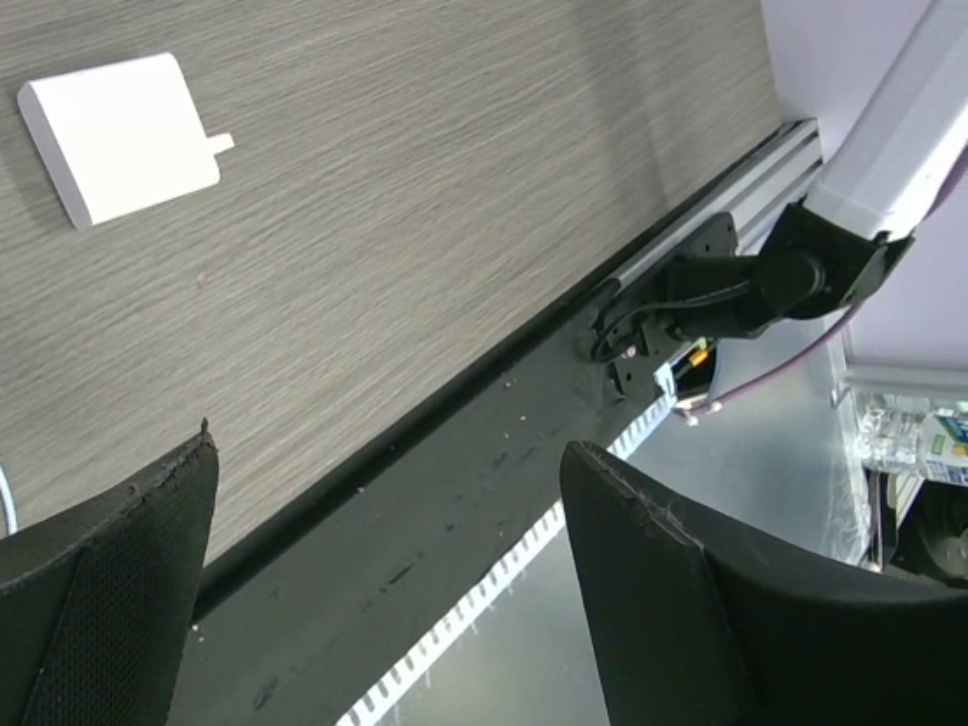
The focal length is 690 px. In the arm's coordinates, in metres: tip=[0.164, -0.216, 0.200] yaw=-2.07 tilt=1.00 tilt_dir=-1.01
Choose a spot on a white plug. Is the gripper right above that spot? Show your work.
White plug: at (121, 140)
Where the gripper would land: (133, 384)
Offset right in the picture ≈ -0.012 m
Offset up in the picture ≈ 0.096 m
Picture right, in the arm's axes = (cos(yaw), sin(yaw)) = (cos(-2.07), sin(-2.07)) = (-0.479, -0.878)
Picture up, in the arm's axes = (-sin(yaw), cos(yaw)) = (0.878, -0.479)
Move = offset right × picture right + offset up × picture up = -0.012 × (-0.479, -0.878) + 0.096 × (0.878, -0.479) = (0.090, -0.035) m
Target = tip + move = (0.164, -0.216) + (0.090, -0.035) = (0.254, -0.251) m
Distance to move = √(0.090² + (-0.035)²) = 0.097 m
Lined up (within 0.02 m)? 0.097 ≥ 0.02, so no
